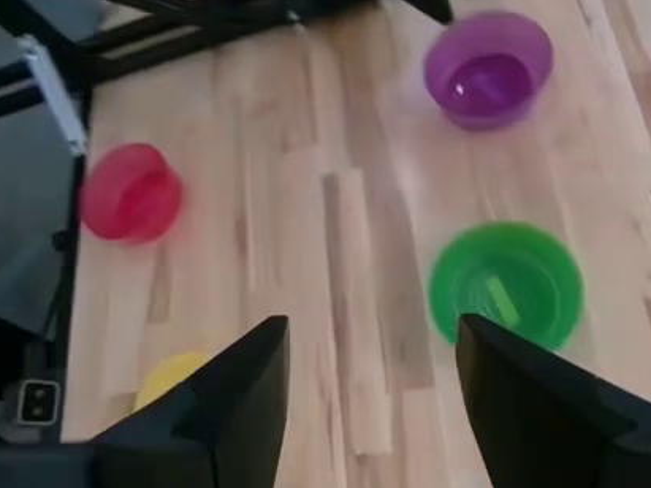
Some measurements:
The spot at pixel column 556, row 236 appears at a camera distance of 18 inches.
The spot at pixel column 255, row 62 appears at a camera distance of 26 inches.
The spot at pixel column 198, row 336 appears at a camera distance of 21 inches.
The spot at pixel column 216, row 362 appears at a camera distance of 3 inches.
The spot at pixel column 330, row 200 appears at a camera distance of 22 inches.
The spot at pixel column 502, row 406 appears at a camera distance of 3 inches.
